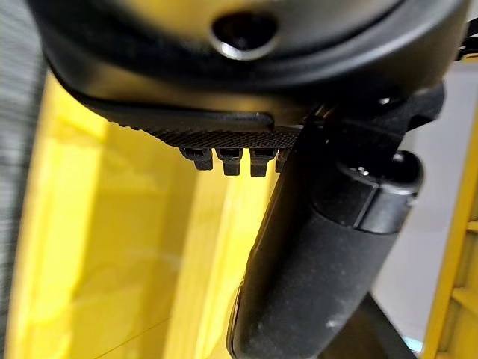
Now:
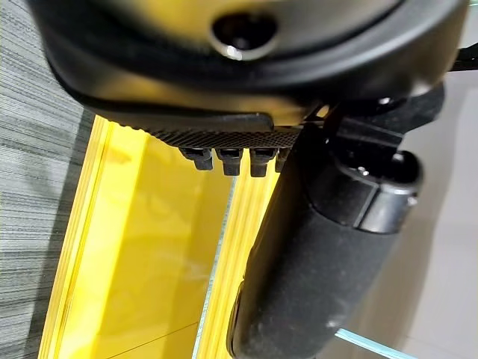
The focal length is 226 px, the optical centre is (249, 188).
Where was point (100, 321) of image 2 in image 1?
[74, 330]
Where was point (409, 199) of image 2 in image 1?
on the gripper
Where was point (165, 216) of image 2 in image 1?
[133, 217]
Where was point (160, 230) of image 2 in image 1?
[129, 232]
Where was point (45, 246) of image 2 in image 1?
[4, 258]
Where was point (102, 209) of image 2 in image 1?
[60, 221]
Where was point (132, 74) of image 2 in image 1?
on the gripper
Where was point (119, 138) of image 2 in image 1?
[70, 142]
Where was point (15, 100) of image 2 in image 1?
out of view
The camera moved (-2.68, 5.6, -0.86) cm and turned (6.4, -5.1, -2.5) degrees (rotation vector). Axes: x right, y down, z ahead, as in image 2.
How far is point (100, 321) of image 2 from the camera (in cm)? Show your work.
Match in image 1: (74, 330)
Lens distortion: small
Without the rotation = (74, 330) rotated by (-6.4, 5.1, 2.5) degrees = (86, 349)
Shift in y = 349 − 321 = 28 px
Pixels from centre = 349 − 188 = 161 px
Depth = (focal length × move down − pixels from centre × move ahead) ÷ shift = (226 × 5.6 − 161 × (-0.86)) ÷ 28 = (1265.6 − (-138.46)) ÷ 28 = 1404.06 ÷ 28 = 50.1 cm
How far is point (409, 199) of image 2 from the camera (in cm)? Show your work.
Match in image 1: it moves with the camera, so can't triangulate
Estimated depth ≈ 6.0 cm
